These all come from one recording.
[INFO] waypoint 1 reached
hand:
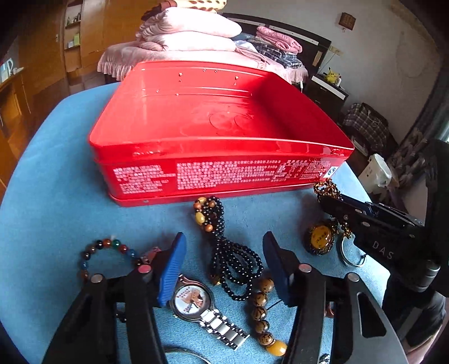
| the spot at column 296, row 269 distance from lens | 2.9 inches. |
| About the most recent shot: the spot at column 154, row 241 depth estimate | 4.8 inches. |
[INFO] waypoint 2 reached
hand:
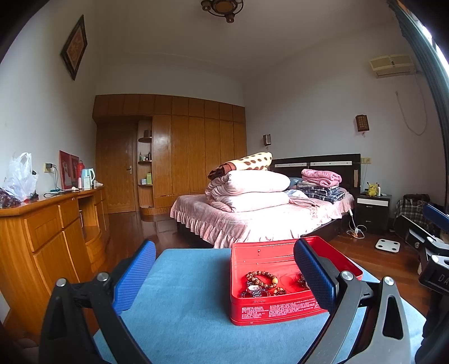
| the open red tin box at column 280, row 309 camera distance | 8.4 inches. |
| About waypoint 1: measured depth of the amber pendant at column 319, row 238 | 5.4 inches. |
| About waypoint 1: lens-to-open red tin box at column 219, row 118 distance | 9.4 inches. |
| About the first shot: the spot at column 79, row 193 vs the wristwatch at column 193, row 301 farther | The spot at column 79, row 193. |
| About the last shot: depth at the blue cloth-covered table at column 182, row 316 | 9.6 inches. |
